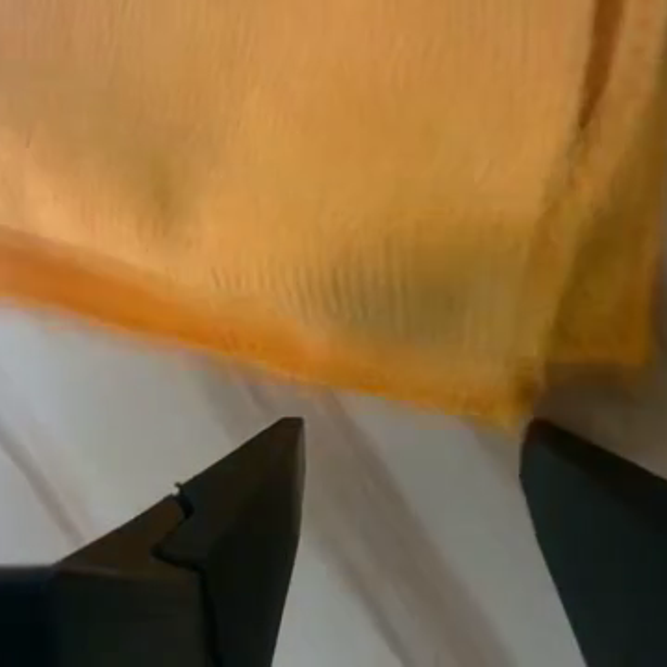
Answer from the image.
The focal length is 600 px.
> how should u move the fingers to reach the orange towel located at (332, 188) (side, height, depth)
left: 1.5 centimetres, up: 4.4 centimetres, forward: 1.6 centimetres
